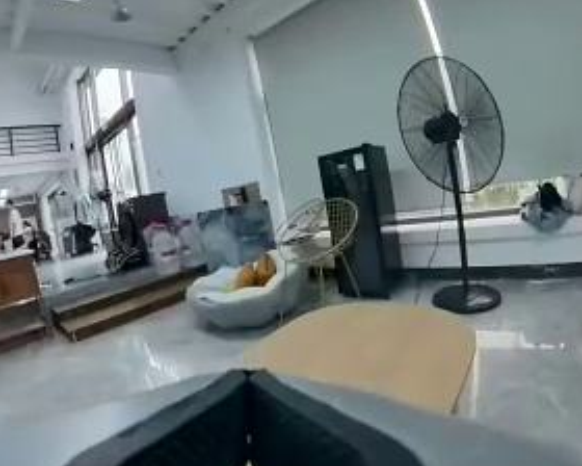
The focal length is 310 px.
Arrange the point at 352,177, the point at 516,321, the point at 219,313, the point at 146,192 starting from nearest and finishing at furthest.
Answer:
the point at 516,321
the point at 219,313
the point at 352,177
the point at 146,192

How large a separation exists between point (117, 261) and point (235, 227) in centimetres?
157.0

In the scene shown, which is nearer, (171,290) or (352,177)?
(352,177)

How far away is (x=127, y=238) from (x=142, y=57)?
2.194 meters

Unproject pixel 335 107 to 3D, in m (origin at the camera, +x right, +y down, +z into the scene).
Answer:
(0.412, -1.108, 2.656)

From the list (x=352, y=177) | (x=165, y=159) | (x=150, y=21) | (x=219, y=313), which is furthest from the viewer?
(x=165, y=159)

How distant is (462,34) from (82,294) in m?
3.885

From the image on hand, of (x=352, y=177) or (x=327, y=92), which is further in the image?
(x=327, y=92)

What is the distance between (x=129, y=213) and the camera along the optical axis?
11.207 ft

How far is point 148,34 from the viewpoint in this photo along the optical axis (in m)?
2.892

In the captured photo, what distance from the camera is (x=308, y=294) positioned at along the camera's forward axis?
7.757 ft

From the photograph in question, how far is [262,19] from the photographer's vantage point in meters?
2.759

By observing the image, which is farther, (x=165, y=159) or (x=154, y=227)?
(x=165, y=159)

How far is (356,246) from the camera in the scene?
2.149 meters

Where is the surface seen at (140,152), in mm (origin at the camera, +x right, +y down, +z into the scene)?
(-2552, -1367, 4825)

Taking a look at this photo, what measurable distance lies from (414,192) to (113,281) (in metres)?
2.939

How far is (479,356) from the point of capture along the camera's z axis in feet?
4.148

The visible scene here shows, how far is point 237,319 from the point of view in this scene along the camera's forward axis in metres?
1.873

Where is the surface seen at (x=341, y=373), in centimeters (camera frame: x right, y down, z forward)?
(10.8, 28.6, 61.6)

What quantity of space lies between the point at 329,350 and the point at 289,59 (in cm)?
286.2

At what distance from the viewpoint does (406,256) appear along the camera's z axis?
7.873 feet

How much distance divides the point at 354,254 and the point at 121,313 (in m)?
1.928

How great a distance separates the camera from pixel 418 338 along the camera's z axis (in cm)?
70.5
